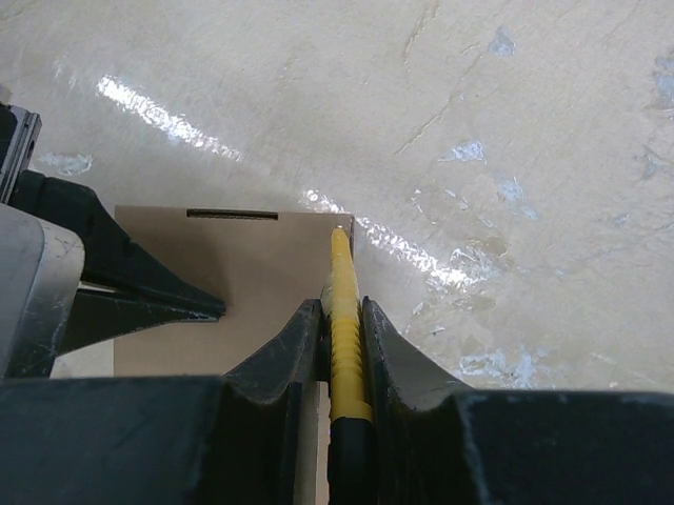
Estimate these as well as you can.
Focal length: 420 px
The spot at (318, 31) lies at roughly 10.0 inches from the camera.
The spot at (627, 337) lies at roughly 10.6 inches from the camera.
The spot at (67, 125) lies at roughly 10.0 inches from the camera.
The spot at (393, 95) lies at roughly 10.1 inches from the camera.
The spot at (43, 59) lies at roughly 9.9 inches from the camera.
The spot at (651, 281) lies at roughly 10.5 inches from the camera.
